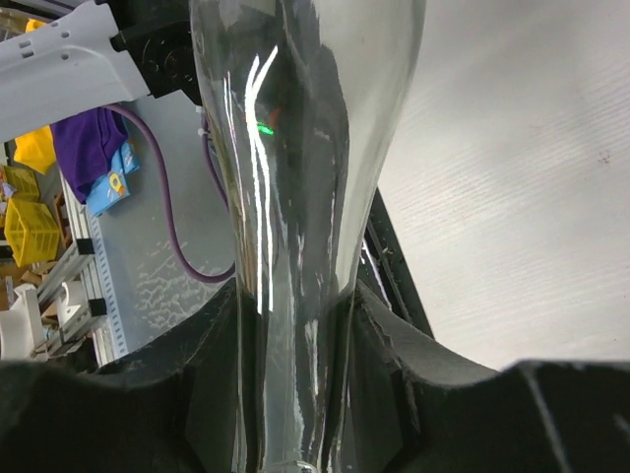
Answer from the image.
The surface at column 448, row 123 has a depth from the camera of 30.8 cm.
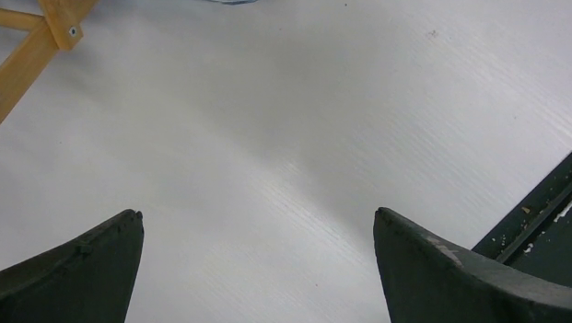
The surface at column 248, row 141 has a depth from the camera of 35.1 cm.
